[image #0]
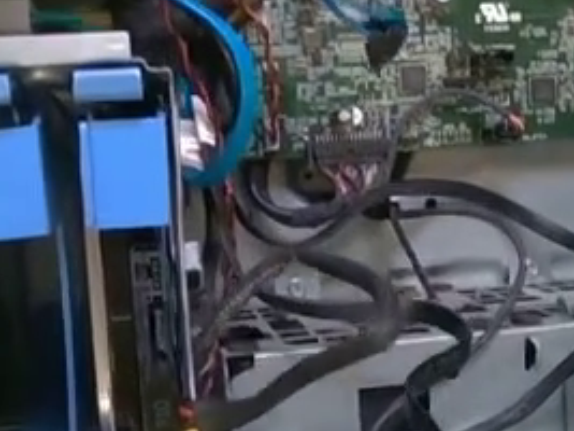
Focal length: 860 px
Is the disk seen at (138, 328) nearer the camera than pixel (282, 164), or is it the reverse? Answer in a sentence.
For the disk seen at (138, 328) versus pixel (282, 164), closer to the camera is the disk seen at (138, 328).
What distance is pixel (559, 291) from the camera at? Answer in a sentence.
In this image, the depth of pixel (559, 291) is roughly 34.6 cm.
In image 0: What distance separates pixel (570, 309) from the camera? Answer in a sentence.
The depth at pixel (570, 309) is 31.6 cm.
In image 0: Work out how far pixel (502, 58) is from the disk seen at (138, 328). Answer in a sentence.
Going straight from pixel (502, 58) to the disk seen at (138, 328) covers 21.8 cm.
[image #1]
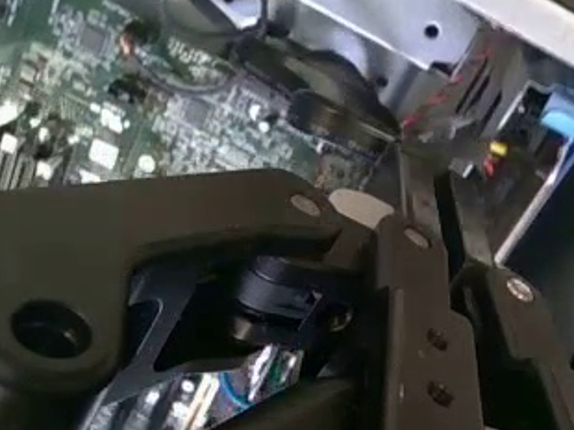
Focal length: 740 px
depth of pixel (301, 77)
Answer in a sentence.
In this image, the depth of pixel (301, 77) is roughly 34.8 cm.
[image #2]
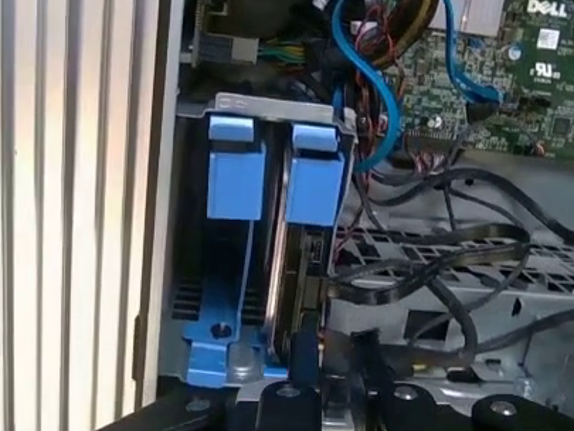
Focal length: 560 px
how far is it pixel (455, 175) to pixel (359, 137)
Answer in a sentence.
As the crow flies, pixel (455, 175) to pixel (359, 137) is 10.5 cm.
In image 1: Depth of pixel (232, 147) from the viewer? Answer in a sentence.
Pixel (232, 147) appears at a camera distance of 37.6 cm.
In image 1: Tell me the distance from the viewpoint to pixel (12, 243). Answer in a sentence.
The image puts pixel (12, 243) at a depth of 8.1 cm.
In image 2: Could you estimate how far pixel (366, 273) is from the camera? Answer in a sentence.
Measured from the camera, pixel (366, 273) is 30.3 cm away.
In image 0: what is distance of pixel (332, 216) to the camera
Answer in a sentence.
In camera coordinates, pixel (332, 216) has a depth of 35.2 cm.
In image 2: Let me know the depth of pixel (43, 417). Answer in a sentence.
The depth at pixel (43, 417) is 39.6 cm.
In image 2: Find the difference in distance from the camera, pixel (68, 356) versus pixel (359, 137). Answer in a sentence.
The difference in camera distance, pixel (68, 356) minus pixel (359, 137), is 9.5 cm.
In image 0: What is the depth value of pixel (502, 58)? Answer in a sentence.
The camera is separated from pixel (502, 58) by 36.4 cm.
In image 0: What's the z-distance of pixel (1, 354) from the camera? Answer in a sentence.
By my estimate, pixel (1, 354) is 32.1 cm from the camera.
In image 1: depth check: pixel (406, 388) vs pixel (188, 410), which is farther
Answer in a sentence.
From the camera's viewpoint, the farther of pixel (406, 388) and pixel (188, 410) is pixel (188, 410).
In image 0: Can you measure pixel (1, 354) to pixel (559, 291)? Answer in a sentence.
Measured in 3D, the distance from pixel (1, 354) to pixel (559, 291) is 22.2 cm.
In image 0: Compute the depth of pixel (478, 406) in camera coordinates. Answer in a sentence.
The range from the camera to pixel (478, 406) is 29.0 cm.
